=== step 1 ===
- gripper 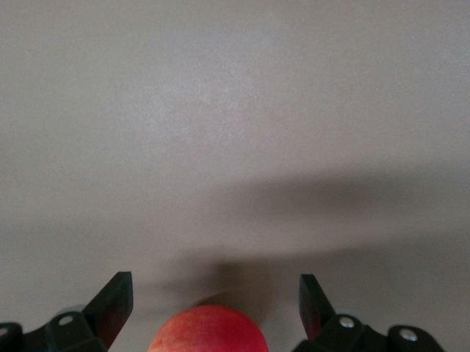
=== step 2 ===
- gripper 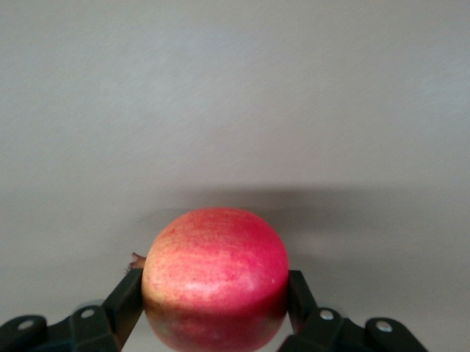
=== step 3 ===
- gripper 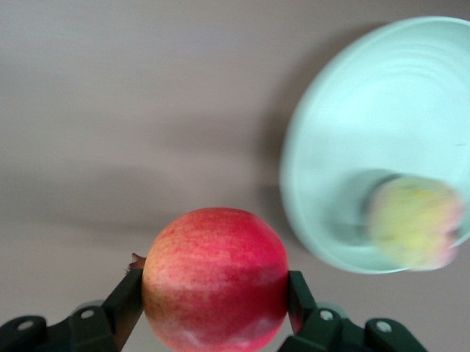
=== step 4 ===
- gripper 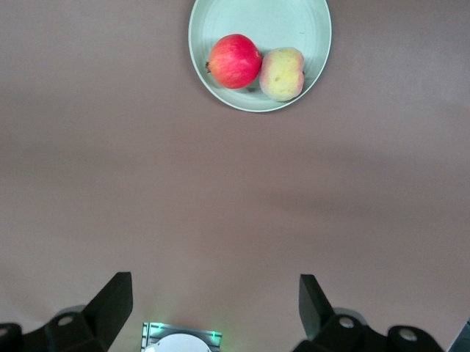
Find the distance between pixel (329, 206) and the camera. 57.6 centimetres.
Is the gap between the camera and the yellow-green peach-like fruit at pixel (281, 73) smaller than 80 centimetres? Yes.
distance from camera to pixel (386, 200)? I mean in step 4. 57.2 centimetres.
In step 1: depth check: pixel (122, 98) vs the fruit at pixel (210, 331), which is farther Pixel (122, 98).
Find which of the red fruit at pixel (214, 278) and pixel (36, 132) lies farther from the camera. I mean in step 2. Pixel (36, 132).
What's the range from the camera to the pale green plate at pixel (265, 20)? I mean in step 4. 46.3 centimetres.
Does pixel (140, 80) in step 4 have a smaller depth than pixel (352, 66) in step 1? No.
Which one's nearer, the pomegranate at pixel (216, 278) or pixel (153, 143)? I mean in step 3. The pomegranate at pixel (216, 278).
